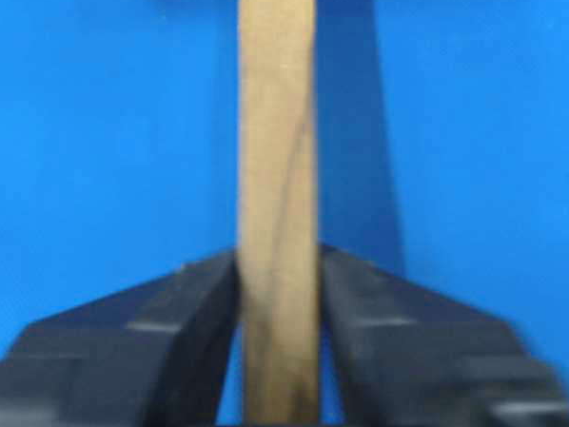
Question: How far does the camera sit from pixel (212, 10), in mm? Return JSON.
Answer: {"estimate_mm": 201}

Question: Camera-to-pixel (564, 285) range, in mm? Return JSON.
Answer: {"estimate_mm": 173}

Question: Estimate how far pixel (525, 81) lies from pixel (88, 67) in the physical scene. Measure in mm. Return JSON.
Answer: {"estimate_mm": 137}

